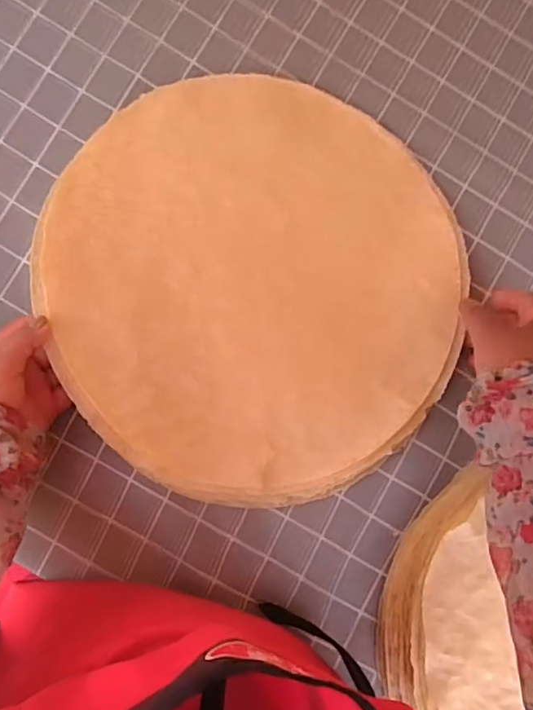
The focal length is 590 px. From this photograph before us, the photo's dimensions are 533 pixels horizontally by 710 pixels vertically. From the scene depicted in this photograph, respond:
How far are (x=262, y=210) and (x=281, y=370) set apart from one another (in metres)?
0.15

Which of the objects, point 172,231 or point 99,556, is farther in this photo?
point 172,231

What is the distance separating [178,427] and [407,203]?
293 mm

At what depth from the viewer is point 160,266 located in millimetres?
518

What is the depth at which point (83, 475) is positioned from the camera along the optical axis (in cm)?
48.8

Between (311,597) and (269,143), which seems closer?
(311,597)

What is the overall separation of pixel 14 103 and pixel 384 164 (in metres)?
0.34

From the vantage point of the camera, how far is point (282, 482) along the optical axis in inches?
19.99

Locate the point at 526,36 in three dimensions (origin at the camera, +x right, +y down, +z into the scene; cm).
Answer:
(25.3, -31.1, 63.5)

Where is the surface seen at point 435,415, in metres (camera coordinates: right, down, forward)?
(0.153, 0.057, 0.551)

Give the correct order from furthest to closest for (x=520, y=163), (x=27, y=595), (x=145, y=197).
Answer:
(x=520, y=163) → (x=145, y=197) → (x=27, y=595)

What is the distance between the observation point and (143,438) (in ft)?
1.56

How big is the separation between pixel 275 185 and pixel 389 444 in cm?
25.5

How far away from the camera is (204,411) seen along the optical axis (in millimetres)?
501

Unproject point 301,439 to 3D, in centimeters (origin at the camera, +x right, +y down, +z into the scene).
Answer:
(3.0, 7.5, 51.6)

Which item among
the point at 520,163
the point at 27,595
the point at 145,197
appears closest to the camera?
the point at 27,595

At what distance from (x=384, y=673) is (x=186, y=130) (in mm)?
510

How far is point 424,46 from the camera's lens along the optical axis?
2.010ft

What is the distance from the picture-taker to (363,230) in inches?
21.95

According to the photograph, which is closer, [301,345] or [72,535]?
[72,535]

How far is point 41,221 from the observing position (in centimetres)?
48.2

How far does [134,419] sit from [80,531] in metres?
0.11

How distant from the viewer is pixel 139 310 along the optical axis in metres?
0.50
